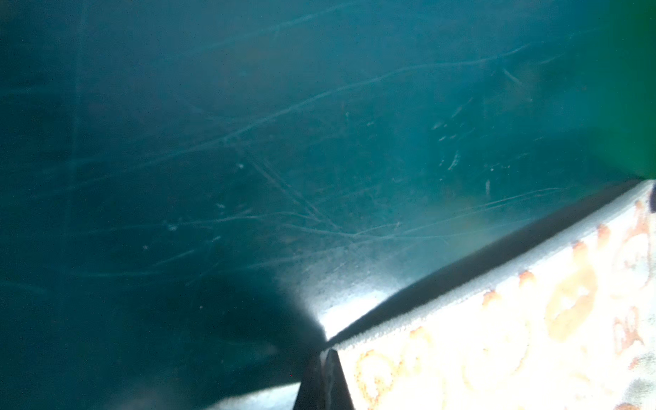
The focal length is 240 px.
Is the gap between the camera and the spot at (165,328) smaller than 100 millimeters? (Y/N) Y
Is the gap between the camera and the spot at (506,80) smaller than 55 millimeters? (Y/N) N
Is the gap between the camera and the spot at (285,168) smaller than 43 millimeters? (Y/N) N
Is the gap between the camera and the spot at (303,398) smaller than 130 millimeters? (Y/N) Y
